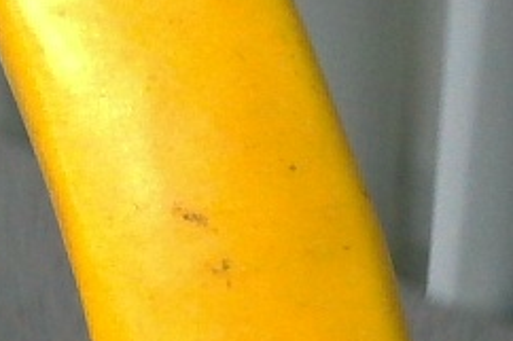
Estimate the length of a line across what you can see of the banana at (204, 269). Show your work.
Physical span ≈ 3.0 cm
Opposite edges: (81, 296), (379, 233)
Apparent span = √((379 - 81)² + (296 - 233)²) = 305 px
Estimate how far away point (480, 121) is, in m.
0.325
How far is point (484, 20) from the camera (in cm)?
29.6
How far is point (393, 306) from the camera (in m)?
0.082
